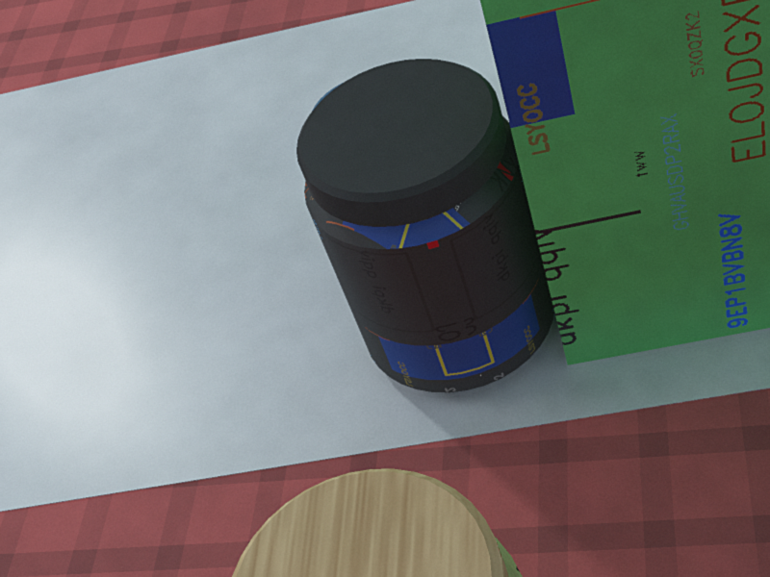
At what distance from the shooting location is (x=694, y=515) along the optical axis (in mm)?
388

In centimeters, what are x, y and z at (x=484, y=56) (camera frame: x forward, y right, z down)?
(57.0, 4.6, -10.8)

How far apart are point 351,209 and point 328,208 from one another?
0.038ft

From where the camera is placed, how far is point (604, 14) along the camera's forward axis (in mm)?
329

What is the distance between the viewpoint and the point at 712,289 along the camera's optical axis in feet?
1.350

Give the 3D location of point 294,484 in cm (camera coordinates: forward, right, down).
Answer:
(43.6, -3.2, 7.0)

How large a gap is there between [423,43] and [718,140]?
9.86 inches

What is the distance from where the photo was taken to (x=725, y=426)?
1.335 feet

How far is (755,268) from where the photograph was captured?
1.327ft

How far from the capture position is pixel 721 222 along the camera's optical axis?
0.388 meters

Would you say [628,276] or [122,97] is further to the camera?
[122,97]

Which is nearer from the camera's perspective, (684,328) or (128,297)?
(684,328)

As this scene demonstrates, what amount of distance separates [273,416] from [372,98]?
0.130 metres

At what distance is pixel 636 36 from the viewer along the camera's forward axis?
334 millimetres

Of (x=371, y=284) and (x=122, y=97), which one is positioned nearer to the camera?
(x=371, y=284)

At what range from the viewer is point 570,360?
43.7cm

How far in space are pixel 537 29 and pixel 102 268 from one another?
273mm

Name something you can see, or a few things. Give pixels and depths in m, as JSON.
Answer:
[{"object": "jar", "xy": [427, 223], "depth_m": 0.381}]
